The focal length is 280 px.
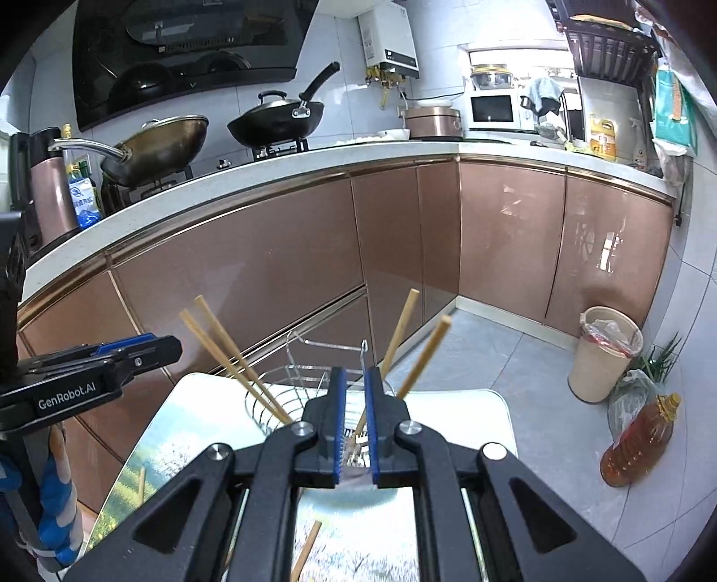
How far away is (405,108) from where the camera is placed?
137.1 cm

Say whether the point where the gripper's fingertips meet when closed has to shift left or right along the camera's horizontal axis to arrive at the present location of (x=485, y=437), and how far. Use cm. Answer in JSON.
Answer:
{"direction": "right", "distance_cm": 17.3}

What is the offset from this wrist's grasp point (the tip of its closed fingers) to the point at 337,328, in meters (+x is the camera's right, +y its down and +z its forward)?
(-0.050, 0.037, 0.632)

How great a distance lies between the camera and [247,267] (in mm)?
528

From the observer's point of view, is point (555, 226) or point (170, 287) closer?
point (170, 287)

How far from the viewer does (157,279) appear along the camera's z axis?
0.402 meters

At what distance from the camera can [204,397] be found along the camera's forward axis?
0.423 meters

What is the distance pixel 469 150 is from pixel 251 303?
954 millimetres

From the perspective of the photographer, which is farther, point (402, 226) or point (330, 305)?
point (402, 226)

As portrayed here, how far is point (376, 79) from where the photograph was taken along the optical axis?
1.137 metres

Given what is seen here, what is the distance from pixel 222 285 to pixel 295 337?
0.225 metres

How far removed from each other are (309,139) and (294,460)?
129.7cm

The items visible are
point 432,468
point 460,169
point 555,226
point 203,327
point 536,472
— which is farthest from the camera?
point 460,169

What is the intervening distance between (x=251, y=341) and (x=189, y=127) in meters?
0.542

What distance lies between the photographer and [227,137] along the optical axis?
841mm

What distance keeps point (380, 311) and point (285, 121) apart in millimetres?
655

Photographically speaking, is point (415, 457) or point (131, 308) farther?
point (131, 308)

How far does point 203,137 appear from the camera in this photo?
0.545 m

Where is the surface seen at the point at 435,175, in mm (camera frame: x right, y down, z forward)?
(284, -447, 869)

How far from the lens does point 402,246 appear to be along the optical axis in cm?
85.6

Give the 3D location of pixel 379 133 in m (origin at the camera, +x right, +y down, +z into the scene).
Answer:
(0.130, -0.882, 1.241)

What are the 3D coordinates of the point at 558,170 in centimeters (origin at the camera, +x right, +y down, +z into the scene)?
(69.7, -45.1, 66.9)

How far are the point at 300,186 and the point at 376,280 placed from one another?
1.218 feet

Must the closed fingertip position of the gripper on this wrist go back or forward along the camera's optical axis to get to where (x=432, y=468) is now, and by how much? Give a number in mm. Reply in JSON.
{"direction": "back", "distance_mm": 68}

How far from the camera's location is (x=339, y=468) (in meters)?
0.069

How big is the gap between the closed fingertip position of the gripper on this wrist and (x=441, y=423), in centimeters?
27.5

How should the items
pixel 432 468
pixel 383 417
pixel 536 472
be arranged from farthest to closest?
pixel 536 472, pixel 383 417, pixel 432 468
